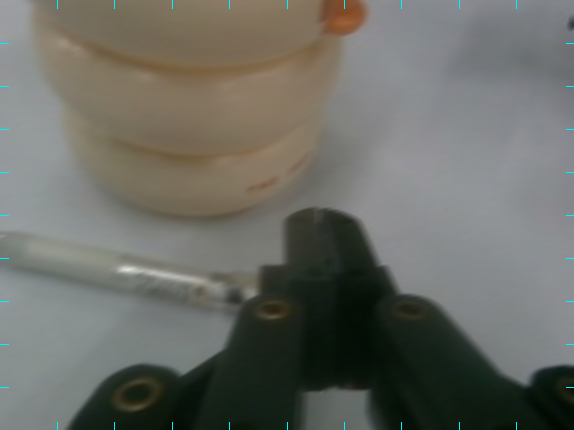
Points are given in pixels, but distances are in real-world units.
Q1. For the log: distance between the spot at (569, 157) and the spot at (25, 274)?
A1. 252 mm

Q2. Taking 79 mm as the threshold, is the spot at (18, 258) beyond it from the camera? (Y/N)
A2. Y

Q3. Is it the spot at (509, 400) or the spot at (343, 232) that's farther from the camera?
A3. the spot at (343, 232)

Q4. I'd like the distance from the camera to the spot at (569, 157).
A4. 217 mm

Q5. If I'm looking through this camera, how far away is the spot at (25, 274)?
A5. 136 mm

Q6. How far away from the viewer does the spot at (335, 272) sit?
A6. 76 mm

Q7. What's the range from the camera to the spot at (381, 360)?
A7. 66 mm

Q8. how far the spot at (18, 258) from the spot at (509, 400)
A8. 141 mm

